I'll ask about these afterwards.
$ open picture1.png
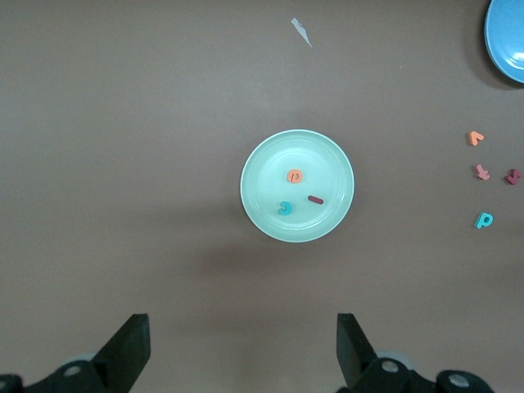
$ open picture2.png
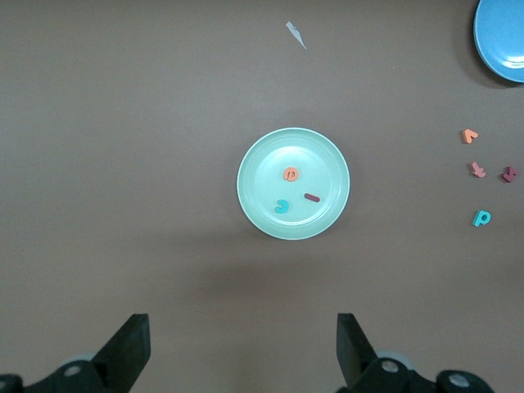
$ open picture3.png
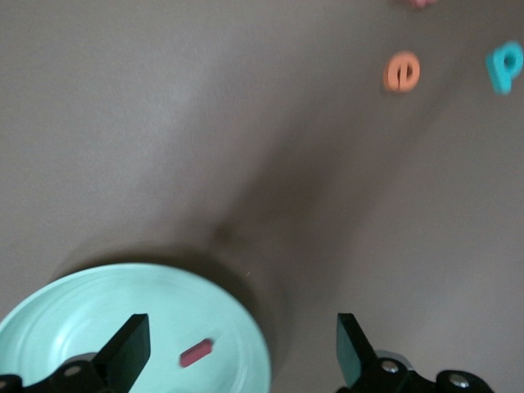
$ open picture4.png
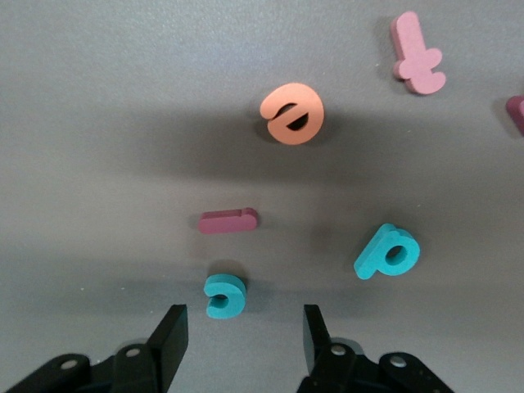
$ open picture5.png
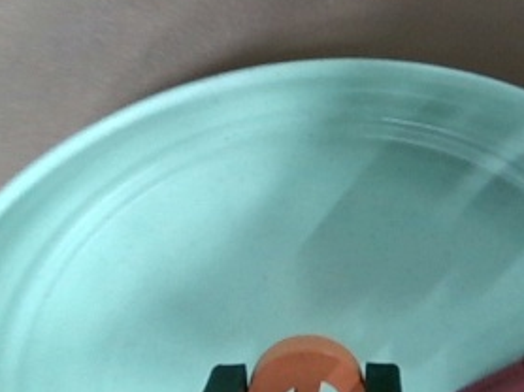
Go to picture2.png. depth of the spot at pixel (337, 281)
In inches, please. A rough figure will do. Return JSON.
{"answer_in": 24}
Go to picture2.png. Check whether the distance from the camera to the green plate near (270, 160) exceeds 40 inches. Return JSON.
{"answer": false}
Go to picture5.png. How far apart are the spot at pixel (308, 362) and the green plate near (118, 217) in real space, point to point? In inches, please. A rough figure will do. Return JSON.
{"answer_in": 2}
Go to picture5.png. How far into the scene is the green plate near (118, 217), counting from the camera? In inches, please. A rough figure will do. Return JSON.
{"answer_in": 7}
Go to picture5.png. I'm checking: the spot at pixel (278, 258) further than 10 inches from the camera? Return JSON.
{"answer": false}
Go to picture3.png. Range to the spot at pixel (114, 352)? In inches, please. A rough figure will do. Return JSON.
{"answer_in": 5}
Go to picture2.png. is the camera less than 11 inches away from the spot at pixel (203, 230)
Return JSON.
{"answer": false}
